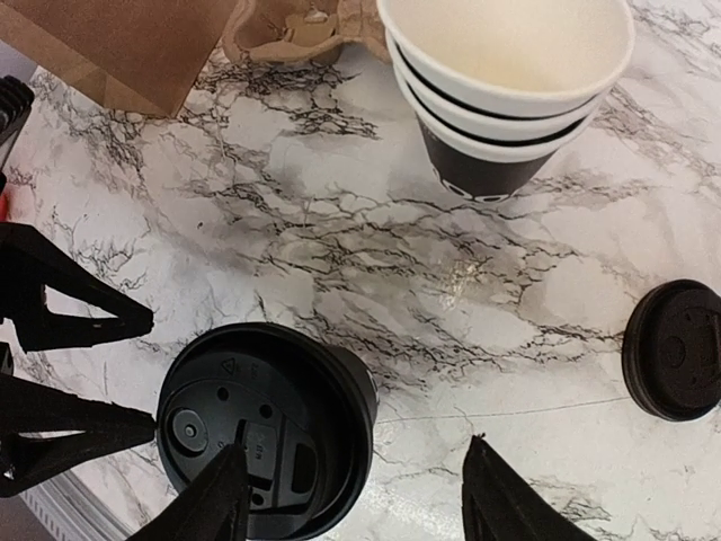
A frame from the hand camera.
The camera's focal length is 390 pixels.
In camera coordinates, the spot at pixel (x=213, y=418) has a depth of 12.2 cm.
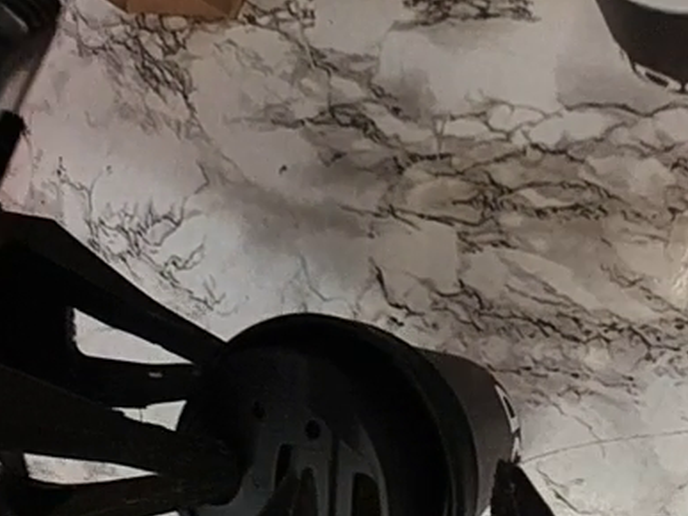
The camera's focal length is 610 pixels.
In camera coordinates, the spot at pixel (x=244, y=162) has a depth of 32.2 cm.
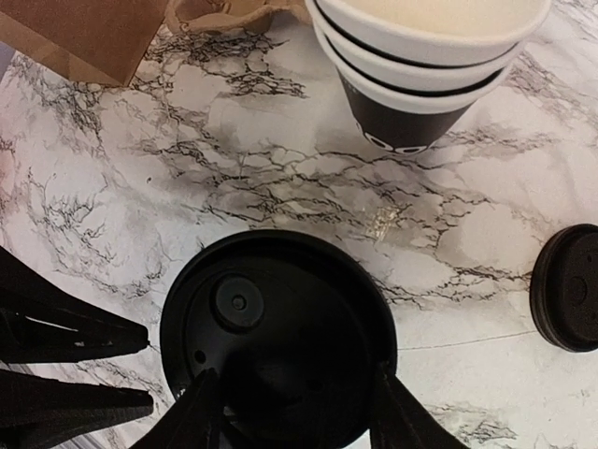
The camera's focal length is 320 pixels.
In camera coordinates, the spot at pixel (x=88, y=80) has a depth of 28.0 cm.
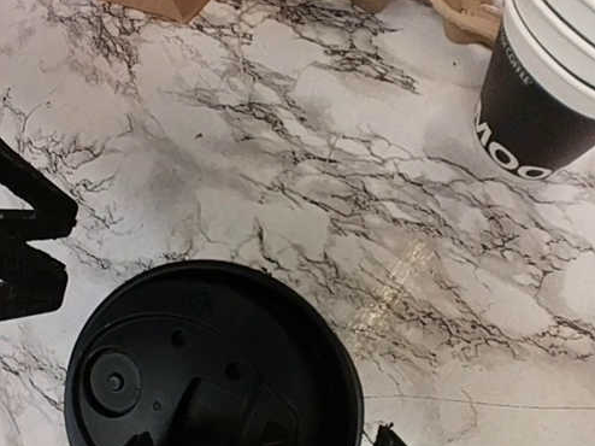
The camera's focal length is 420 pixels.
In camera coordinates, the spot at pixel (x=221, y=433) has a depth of 9.1 cm.
